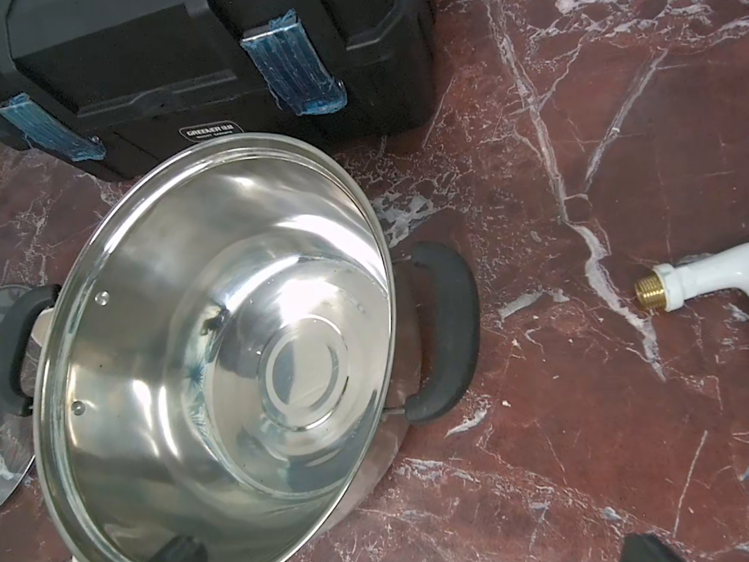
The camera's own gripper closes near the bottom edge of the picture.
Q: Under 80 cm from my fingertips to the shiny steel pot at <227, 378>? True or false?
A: True
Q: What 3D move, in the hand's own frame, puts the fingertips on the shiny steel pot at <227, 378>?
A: Left 16.0 cm, then down 15.6 cm, then forward 26.9 cm
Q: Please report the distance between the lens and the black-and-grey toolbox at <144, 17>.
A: 30.8 cm
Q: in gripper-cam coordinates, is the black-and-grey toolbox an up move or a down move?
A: Up
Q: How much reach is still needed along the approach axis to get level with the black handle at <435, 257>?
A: 15.6 cm
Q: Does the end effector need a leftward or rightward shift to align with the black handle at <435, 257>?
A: Right
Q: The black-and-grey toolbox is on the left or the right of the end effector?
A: Left
